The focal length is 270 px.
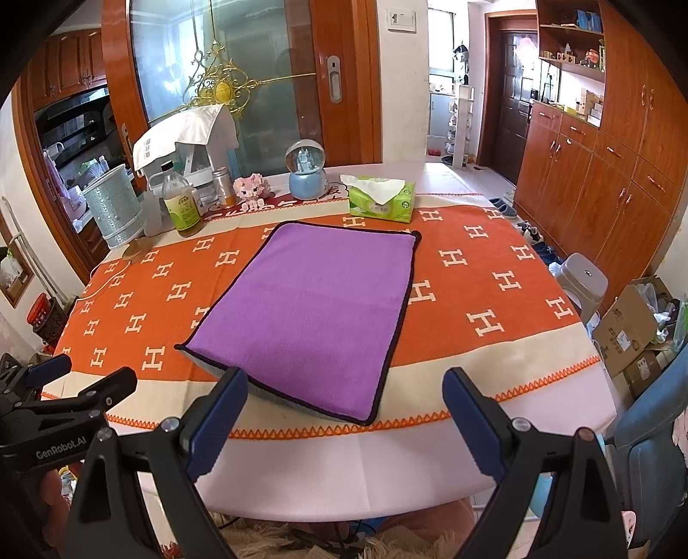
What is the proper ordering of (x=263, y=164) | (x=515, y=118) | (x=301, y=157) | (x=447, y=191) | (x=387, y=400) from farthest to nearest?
1. (x=515, y=118)
2. (x=263, y=164)
3. (x=447, y=191)
4. (x=301, y=157)
5. (x=387, y=400)

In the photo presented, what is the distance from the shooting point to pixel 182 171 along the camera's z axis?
24.00 inches

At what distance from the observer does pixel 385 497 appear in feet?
0.69

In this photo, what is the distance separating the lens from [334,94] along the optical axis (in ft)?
2.09

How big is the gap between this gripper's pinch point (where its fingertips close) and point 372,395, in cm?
18.3

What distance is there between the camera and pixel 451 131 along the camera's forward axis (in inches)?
99.64

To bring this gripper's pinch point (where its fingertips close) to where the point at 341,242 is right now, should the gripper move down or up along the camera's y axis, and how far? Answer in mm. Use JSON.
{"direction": "up", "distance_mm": 136}

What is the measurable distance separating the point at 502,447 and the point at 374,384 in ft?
0.81

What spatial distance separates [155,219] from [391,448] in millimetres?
782

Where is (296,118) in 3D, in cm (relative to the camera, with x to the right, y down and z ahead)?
(-15.9, -57.9, 70.9)

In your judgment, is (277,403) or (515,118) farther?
(515,118)

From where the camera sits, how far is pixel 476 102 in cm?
219.0

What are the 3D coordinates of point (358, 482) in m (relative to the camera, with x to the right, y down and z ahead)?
(0.014, 0.196, 0.226)

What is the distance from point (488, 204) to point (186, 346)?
731 millimetres

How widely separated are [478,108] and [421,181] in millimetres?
2811

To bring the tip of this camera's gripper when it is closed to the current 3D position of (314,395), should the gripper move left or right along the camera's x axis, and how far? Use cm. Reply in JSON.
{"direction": "left", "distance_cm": 3.7}

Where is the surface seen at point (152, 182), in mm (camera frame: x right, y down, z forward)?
(-556, -326, 556)

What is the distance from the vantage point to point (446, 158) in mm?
2822

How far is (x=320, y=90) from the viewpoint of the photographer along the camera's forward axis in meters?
0.62

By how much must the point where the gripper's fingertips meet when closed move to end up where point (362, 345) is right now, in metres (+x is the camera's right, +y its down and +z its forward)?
(0.022, 0.028, 0.210)

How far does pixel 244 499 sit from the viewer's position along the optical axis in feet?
0.69

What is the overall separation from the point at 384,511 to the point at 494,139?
3.63 metres

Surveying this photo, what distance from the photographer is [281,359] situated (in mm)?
331

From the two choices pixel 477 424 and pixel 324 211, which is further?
pixel 324 211

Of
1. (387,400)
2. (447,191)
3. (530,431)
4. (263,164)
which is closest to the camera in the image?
(530,431)

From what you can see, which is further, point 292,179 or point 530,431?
point 292,179

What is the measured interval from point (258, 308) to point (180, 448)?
34.0 centimetres
